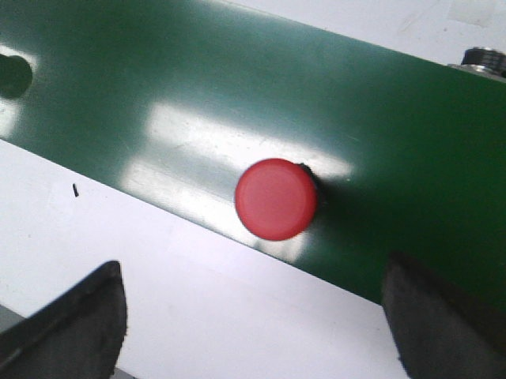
1. How far forward, along the gripper's axis, is the red button @ <274, 191> from the tips of the jaws? Reply in plain English.
1.8 inches or so.
2. Work out how far left or right the red button @ <274, 191> is from the claw. Reply in plain English.
Roughly 0.3 inches right for the red button @ <274, 191>.
3. wrist cam: the red button @ <274, 191> above or below the jaws' center line, how far
Reply in plain English.
The red button @ <274, 191> is 0.5 inches up.
